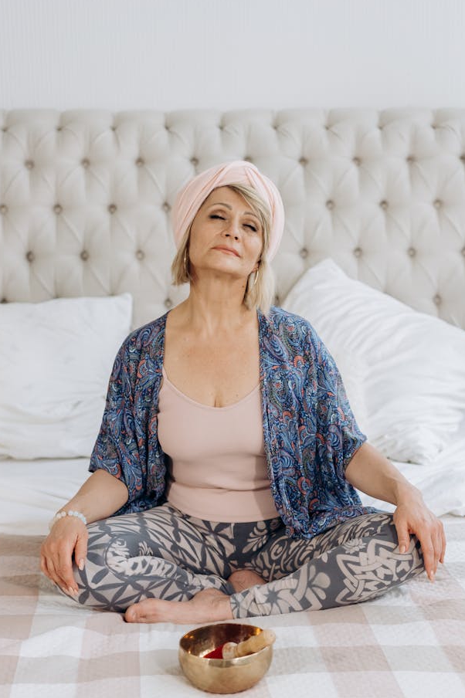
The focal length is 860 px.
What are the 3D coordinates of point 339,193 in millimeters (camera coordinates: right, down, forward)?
(337, -490, 2703)

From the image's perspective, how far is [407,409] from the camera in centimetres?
234

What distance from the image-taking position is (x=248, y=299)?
1.86 metres

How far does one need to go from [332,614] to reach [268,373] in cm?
50

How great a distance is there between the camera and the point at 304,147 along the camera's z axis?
2716 mm

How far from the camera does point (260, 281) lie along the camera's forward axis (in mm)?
1832

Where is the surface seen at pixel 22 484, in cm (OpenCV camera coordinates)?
(-50, 32, 204)

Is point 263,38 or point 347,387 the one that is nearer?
point 347,387

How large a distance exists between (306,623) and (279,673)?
0.57 feet

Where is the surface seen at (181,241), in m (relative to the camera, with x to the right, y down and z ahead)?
(-0.11, -0.23, 1.86)

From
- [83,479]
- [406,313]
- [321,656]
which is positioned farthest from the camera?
[406,313]

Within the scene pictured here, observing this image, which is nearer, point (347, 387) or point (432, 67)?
point (347, 387)

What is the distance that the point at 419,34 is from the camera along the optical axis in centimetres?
280

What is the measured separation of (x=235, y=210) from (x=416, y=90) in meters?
1.33

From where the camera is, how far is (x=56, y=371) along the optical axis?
93.8 inches

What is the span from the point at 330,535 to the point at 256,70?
5.66 feet

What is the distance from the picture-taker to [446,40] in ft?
9.20

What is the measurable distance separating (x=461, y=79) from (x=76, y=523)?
80.0 inches

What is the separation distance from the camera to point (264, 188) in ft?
5.98

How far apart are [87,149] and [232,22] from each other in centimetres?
63

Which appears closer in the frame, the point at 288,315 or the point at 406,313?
the point at 288,315

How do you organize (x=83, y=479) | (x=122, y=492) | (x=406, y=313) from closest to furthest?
(x=122, y=492)
(x=83, y=479)
(x=406, y=313)

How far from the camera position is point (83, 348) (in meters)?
2.45
